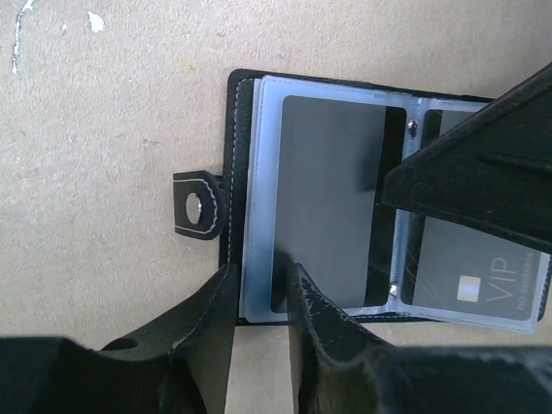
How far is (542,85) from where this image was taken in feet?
0.34

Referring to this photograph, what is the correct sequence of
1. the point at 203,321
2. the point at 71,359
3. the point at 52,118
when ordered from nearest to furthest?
the point at 71,359, the point at 203,321, the point at 52,118

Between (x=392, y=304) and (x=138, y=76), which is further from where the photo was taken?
(x=392, y=304)

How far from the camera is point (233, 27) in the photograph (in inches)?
5.75

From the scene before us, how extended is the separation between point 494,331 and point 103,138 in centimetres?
20.0

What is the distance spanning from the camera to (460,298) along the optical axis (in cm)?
16.2

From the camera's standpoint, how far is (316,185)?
15.0 centimetres

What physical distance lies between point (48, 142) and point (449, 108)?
15.8cm

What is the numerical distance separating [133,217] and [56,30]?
0.07 m

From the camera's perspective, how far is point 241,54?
0.15 metres

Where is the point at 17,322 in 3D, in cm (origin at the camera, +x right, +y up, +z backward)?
(-10.1, -4.5, -14.8)

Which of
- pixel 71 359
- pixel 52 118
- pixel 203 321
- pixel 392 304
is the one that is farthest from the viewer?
pixel 392 304

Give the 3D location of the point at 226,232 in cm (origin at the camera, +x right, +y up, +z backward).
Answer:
(-2.0, -1.0, -15.2)

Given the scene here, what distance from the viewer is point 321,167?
0.15 meters

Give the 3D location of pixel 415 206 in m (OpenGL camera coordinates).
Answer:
(0.050, 0.000, -0.134)

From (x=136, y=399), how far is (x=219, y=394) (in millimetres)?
54

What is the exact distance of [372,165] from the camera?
0.15 meters

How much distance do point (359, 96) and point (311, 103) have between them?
0.02 m

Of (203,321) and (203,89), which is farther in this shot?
(203,89)

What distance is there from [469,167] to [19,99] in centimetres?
15.9

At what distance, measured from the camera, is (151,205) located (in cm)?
15.0

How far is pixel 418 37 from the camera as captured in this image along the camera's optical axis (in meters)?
0.16
